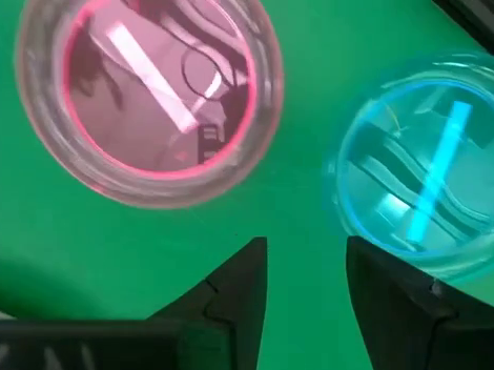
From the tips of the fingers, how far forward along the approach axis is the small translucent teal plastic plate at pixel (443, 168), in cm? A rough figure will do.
around 14 cm
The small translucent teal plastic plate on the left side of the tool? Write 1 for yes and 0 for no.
0
